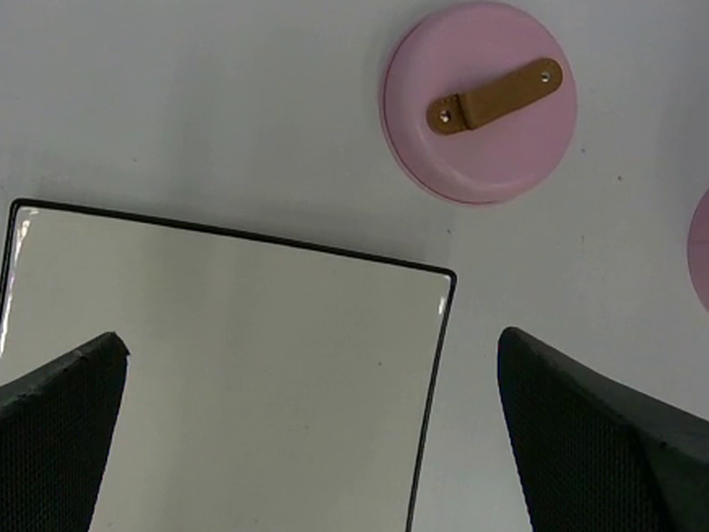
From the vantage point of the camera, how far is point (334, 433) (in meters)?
0.33

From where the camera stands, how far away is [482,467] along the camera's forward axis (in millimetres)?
364

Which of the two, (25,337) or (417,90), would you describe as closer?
(25,337)

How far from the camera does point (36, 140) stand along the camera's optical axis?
29.3cm

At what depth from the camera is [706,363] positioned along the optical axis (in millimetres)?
408

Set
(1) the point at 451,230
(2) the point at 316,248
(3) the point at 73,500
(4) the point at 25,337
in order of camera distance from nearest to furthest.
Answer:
(3) the point at 73,500, (4) the point at 25,337, (2) the point at 316,248, (1) the point at 451,230

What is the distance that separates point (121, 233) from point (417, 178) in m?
0.16

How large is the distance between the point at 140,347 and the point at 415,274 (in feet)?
0.46

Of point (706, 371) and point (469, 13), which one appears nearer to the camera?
point (469, 13)

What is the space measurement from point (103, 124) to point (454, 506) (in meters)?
0.28

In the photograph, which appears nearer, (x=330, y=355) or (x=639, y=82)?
(x=330, y=355)

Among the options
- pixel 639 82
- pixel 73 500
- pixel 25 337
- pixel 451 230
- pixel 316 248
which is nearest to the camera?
pixel 73 500

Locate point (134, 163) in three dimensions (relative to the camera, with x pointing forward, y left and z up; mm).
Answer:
(306, 108, 50)

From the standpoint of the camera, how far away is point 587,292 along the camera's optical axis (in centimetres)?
38.3

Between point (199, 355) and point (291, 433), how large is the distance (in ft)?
0.20

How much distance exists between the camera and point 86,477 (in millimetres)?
120

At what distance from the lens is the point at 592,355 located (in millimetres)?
384

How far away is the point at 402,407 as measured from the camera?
33.7 centimetres

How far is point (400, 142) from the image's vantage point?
0.34m

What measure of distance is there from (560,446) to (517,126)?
0.844ft

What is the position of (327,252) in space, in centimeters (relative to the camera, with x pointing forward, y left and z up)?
(32.2, 1.4, 0.7)

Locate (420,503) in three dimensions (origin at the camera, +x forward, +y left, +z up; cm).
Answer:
(35.3, -3.6, -13.0)

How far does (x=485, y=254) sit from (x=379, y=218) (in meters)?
0.07
